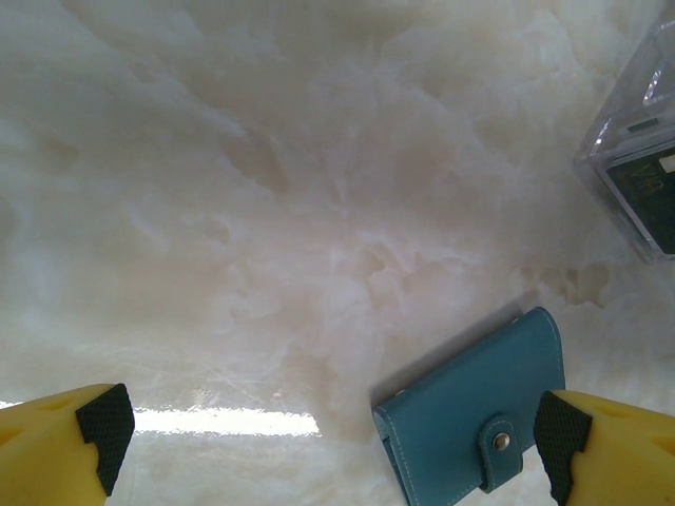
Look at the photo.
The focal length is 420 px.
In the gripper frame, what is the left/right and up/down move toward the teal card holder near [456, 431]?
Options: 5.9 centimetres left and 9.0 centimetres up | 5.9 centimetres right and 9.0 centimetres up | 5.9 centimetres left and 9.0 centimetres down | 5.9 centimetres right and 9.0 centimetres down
5.9 centimetres right and 9.0 centimetres down
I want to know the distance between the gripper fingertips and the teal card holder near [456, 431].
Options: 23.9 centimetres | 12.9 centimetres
12.9 centimetres
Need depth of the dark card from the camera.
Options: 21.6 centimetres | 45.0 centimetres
21.6 centimetres
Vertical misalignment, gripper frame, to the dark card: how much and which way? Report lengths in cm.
1.3 centimetres up
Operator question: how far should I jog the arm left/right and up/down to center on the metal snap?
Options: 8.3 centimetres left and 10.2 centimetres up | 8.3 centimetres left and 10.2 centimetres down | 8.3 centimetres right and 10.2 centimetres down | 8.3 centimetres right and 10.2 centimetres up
8.3 centimetres right and 10.2 centimetres down
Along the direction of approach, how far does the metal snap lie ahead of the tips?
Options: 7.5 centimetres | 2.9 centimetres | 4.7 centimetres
7.5 centimetres
